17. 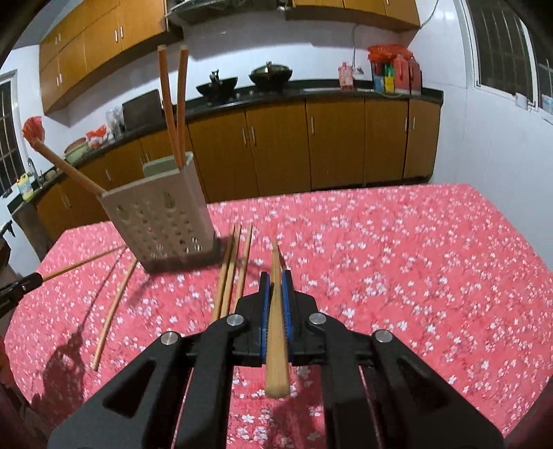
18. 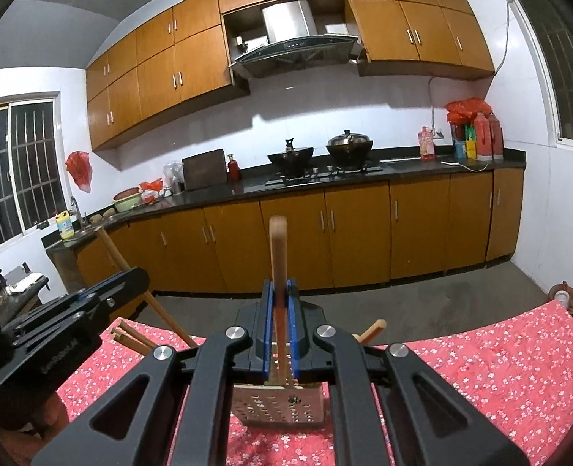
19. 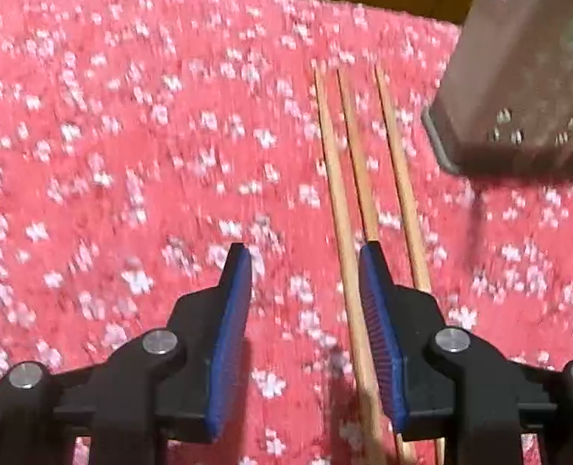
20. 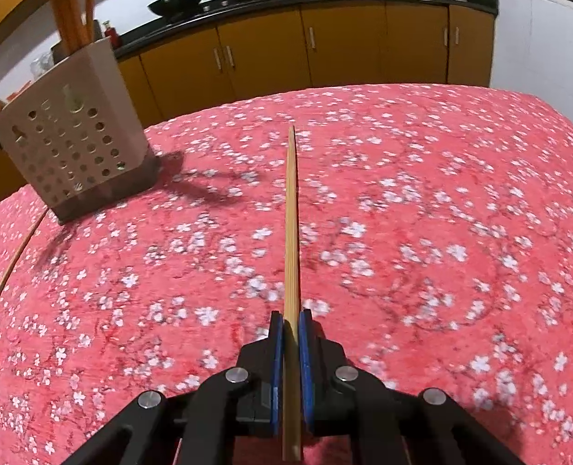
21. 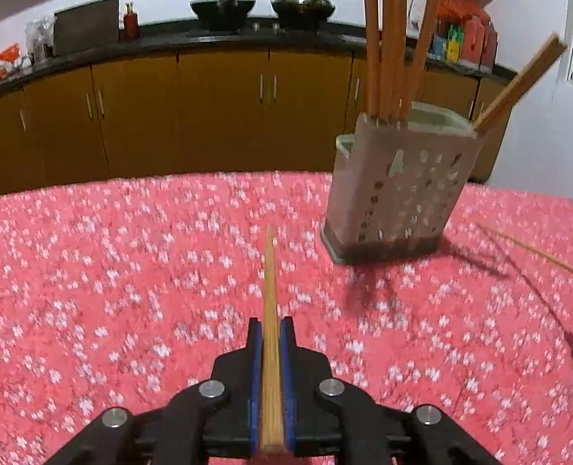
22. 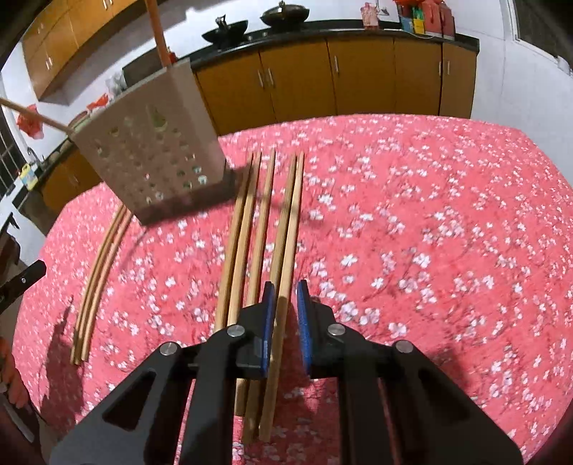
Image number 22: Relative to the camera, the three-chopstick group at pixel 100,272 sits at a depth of 0.20 m.
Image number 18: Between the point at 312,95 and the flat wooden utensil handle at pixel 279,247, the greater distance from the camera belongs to the point at 312,95.
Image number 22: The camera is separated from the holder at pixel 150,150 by 0.16 m.
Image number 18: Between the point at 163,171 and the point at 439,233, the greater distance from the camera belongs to the point at 163,171.
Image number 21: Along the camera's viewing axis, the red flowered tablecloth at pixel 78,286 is 0.25 m out.
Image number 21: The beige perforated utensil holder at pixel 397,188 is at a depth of 0.25 m.
